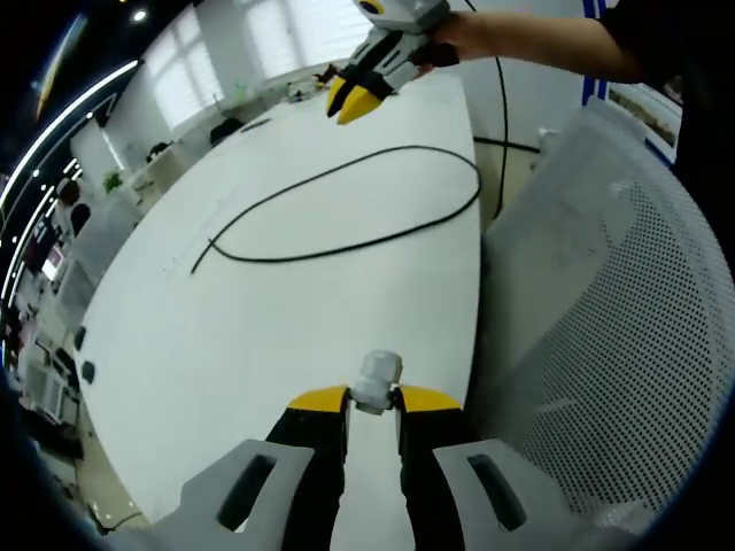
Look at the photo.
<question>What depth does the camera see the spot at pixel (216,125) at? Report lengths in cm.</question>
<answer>Somewhere near 116.6 cm.</answer>
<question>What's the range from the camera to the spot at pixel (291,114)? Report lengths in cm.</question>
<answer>92.0 cm or so.</answer>
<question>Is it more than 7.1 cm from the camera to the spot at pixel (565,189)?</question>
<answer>Yep.</answer>
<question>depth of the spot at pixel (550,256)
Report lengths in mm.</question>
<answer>About 192 mm.</answer>
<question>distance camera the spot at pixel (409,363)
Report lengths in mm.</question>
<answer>It's 234 mm away.</answer>
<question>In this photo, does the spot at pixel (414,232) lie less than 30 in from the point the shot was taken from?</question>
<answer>Yep.</answer>
